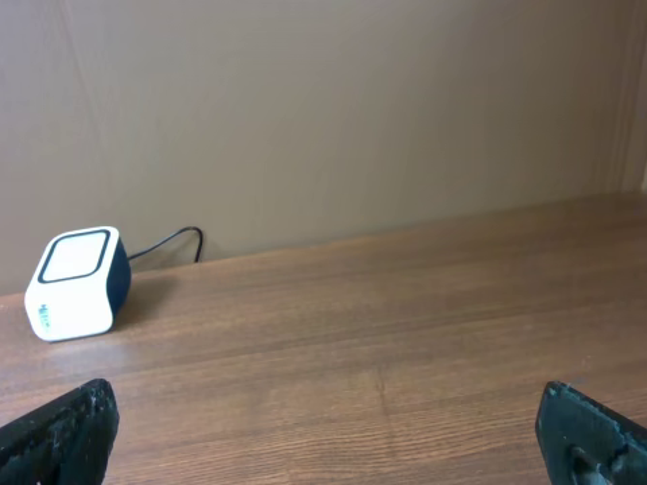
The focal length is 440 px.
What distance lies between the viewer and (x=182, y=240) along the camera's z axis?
2.085ft

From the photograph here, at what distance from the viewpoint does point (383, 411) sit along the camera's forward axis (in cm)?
33.7

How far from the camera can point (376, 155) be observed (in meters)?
0.61

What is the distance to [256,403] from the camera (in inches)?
14.30

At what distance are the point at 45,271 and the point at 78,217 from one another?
0.427 feet

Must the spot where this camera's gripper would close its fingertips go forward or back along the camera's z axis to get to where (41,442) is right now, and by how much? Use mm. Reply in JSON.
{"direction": "back", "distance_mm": 24}

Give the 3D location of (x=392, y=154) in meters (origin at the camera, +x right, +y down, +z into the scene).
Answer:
(0.098, -0.124, 0.614)

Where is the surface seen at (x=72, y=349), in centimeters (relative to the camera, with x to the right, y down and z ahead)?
(-27.2, 11.6, 47.3)

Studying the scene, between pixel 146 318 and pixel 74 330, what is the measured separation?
0.246ft

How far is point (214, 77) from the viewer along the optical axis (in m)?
0.56

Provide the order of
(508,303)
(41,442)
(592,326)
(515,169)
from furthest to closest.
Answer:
(515,169)
(508,303)
(592,326)
(41,442)

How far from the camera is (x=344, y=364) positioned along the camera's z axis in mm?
394

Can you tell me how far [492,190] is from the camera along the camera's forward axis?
649 millimetres

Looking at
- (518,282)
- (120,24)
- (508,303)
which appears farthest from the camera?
(120,24)

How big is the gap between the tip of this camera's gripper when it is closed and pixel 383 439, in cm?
24.8

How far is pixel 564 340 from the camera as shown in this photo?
1.258ft

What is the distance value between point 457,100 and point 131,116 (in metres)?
0.43

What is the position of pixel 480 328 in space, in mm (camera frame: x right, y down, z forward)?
(150, 82, 414)

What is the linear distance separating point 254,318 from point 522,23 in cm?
50.6

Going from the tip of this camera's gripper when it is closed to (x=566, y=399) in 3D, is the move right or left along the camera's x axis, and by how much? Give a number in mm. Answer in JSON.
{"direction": "right", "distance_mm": 46}

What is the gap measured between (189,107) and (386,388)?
1.397 ft

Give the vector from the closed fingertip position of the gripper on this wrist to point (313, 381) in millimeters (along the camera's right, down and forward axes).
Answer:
(-9, 86, 283)

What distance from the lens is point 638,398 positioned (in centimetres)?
31.6

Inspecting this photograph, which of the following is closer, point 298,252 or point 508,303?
point 508,303

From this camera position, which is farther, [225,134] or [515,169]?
[515,169]

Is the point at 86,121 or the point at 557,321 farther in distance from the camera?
the point at 86,121

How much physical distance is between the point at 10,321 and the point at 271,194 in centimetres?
37.1
